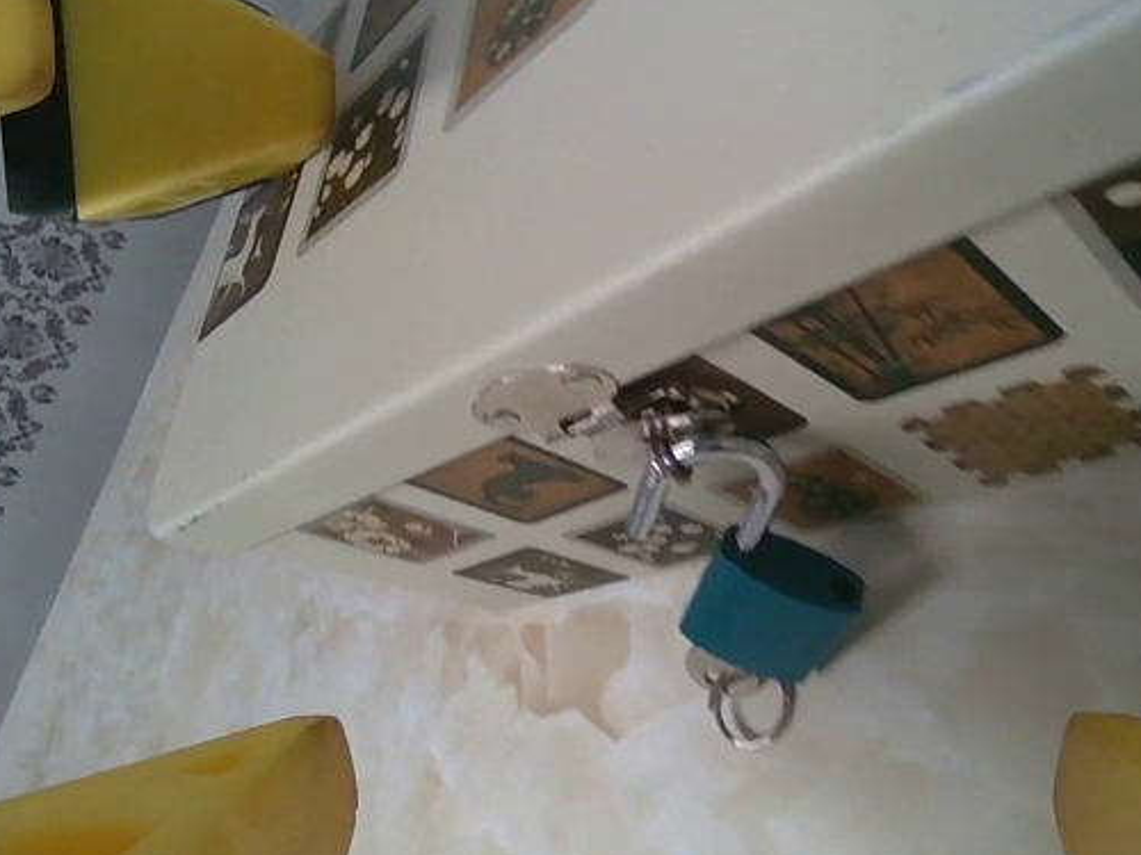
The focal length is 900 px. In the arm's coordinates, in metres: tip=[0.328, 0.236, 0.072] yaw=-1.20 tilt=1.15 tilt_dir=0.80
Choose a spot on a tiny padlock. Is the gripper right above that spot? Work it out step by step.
Tiny padlock: at (774, 607)
Where the gripper would land: (983, 810)
Error right in the image ~ -0.018 m
Error up in the image ~ 0.030 m
Image right, in the arm's axes = (cos(yaw), sin(yaw)) = (cos(-1.20), sin(-1.20)) = (0.362, -0.932)
Image up, in the arm's axes = (-sin(yaw), cos(yaw)) = (0.932, 0.362)
Move = error right * image right + error up * image up = -0.018 * (0.362, -0.932) + 0.030 * (0.932, 0.362) = (0.021, 0.028) m
New position = tip + move = (0.328, 0.236) + (0.021, 0.028) = (0.349, 0.264) m
Length of the move = sqrt(0.021**2 + 0.028**2) = 0.035 m
Lined up (within 0.02 m)? 0.035 >= 0.02, so no
